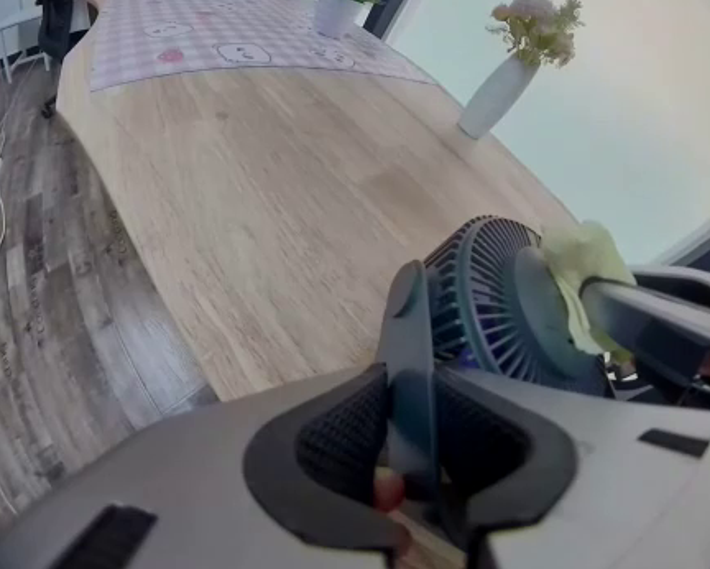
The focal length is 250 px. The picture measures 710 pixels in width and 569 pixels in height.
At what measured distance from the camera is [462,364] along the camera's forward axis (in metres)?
0.11

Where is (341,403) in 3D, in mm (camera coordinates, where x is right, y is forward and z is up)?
(-6, 86, -42)

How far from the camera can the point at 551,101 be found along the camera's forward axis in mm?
563

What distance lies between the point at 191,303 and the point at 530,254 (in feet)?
0.67

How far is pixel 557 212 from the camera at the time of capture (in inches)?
17.16

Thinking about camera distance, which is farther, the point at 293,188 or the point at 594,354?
the point at 293,188

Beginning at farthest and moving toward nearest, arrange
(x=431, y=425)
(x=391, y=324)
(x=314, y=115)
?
(x=314, y=115), (x=391, y=324), (x=431, y=425)

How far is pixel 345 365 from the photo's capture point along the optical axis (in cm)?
15.7

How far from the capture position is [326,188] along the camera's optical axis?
212mm

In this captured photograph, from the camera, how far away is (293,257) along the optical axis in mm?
175

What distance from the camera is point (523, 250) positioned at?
0.415ft

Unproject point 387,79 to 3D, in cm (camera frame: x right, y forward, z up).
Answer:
(4.8, 39.2, 40.4)

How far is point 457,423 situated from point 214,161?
0.779 ft

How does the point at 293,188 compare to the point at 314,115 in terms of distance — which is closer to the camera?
the point at 293,188

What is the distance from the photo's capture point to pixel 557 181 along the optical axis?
69.5 cm

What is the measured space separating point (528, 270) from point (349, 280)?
4.72 inches

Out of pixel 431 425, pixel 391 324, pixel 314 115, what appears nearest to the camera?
pixel 431 425

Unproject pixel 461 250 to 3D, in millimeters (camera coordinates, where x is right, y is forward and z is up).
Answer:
(55, 122, 17)

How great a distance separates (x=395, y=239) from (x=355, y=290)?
0.07m

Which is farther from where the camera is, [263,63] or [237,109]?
[263,63]

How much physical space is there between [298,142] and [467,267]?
20.6cm

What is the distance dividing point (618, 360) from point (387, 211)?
220mm

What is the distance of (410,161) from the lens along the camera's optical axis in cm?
28.0
